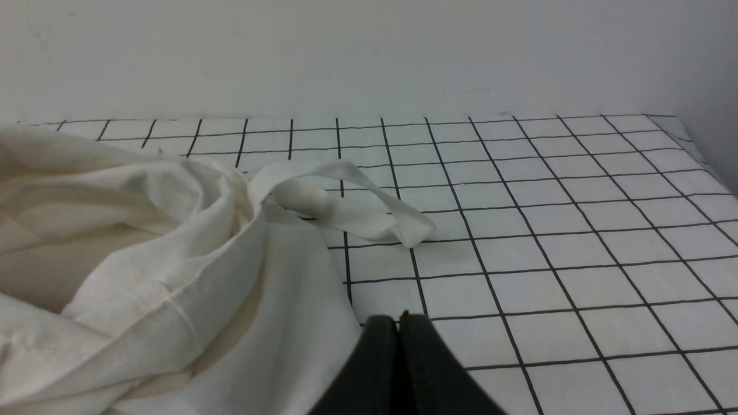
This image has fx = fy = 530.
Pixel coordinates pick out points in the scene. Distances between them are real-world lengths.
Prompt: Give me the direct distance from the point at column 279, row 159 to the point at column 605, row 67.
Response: They're about 0.34 metres apart.

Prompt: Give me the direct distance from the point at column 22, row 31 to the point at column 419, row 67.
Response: They're about 0.38 metres apart.

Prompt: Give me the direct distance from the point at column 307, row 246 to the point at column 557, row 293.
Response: They're about 0.17 metres apart.

